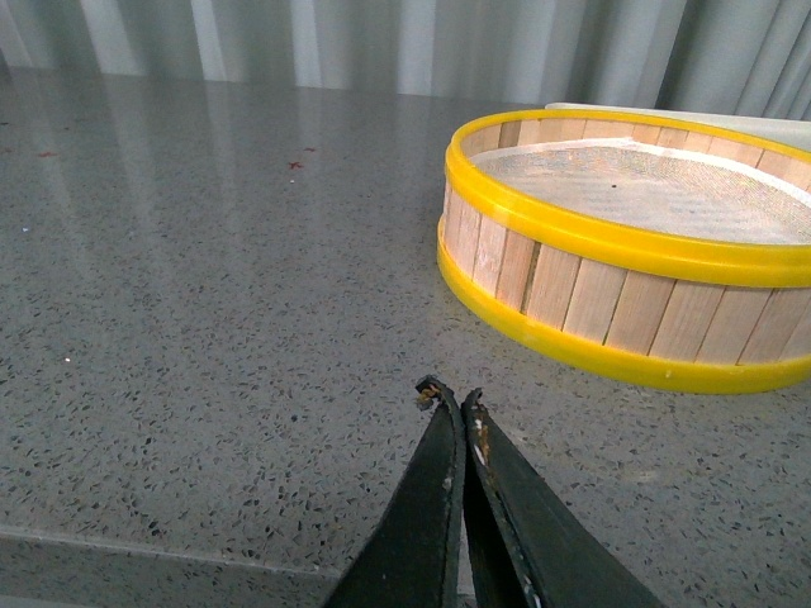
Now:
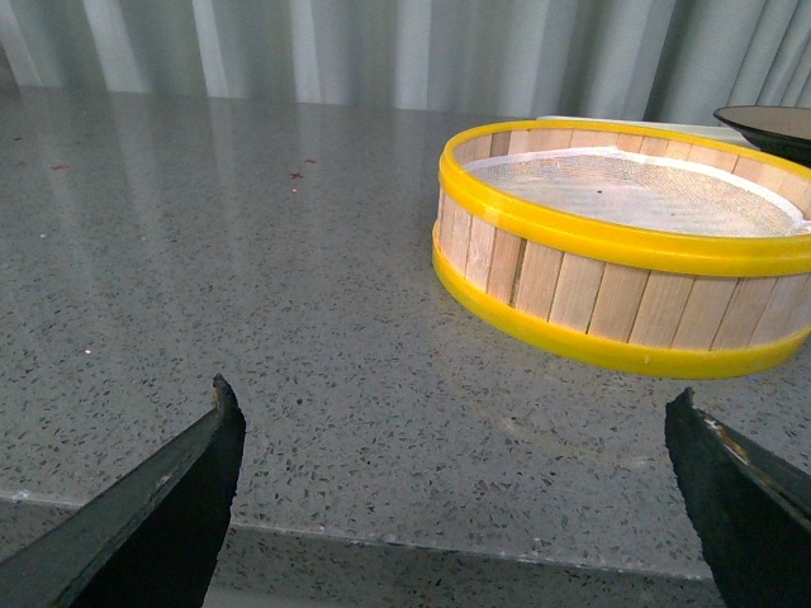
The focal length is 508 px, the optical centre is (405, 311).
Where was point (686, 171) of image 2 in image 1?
[705, 165]
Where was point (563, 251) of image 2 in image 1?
[580, 256]
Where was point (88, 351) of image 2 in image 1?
[67, 359]
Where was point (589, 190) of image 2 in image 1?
[603, 184]
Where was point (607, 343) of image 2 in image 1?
[626, 356]
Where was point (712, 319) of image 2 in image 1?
[741, 332]
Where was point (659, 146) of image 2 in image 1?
[678, 137]
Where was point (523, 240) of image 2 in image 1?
[537, 243]
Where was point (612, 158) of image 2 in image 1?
[627, 150]
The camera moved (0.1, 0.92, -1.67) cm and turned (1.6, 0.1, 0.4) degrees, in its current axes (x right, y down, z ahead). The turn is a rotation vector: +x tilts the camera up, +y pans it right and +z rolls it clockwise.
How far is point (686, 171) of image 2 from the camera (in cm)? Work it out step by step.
In image 1: (705, 165)
Lens distortion: small
With the camera's turn undone = (705, 165) rotated by (-1.6, -0.1, -0.4) degrees = (701, 178)
Disparity in x = 701 − 686 = 15 px
Pixels from centre = 701 − 405 = 296 px
Depth = (focal length × move right − pixels from centre × move ahead) / disparity = (508 × 0.1 − 296 × (-1.67)) / 15 = (50.8 − (-494.32)) / 15 = 545.12 / 15 = 36.3 cm
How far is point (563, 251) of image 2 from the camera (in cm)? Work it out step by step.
In image 1: (580, 256)
Lens distortion: small
With the camera's turn undone = (580, 256) rotated by (-1.6, -0.1, -0.4) degrees = (578, 269)
Disparity in y = 269 − 251 = 18 px
Pixels from centre = 269 − 311 = -42 px
Depth = (focal length × move down − pixels from centre × move ahead) / disparity = (508 × 0.92 − (-42) × (-1.67)) / 18 = (467.36 − 70.14) / 18 = 397.22 / 18 = 22.1 cm
